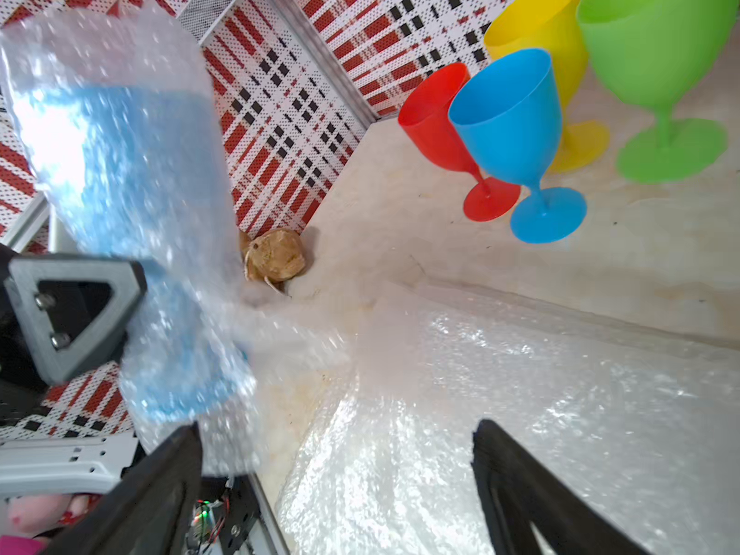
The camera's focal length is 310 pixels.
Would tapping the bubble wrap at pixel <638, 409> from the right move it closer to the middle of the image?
yes
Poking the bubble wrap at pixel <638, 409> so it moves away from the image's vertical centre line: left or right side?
left
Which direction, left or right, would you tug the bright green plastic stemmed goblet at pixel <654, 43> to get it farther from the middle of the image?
right
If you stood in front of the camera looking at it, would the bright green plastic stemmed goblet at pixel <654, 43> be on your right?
no
